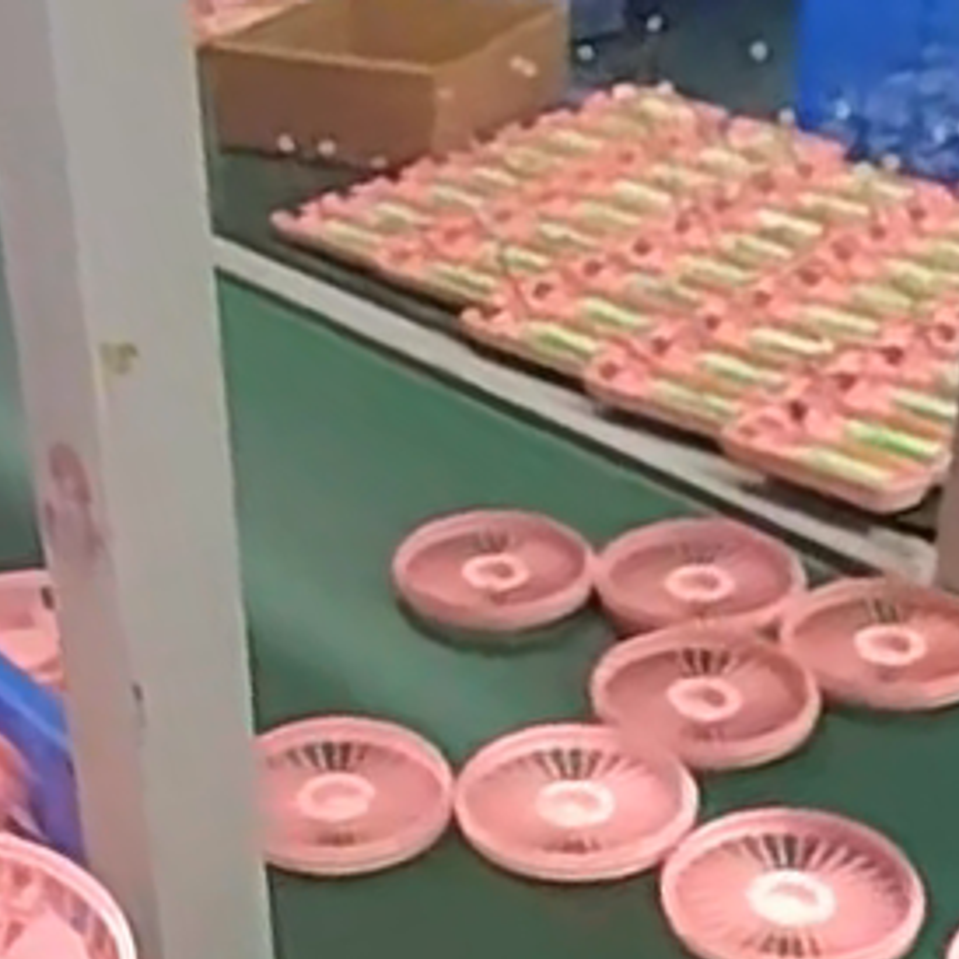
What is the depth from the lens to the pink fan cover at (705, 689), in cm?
87.4
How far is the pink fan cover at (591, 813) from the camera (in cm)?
81.9
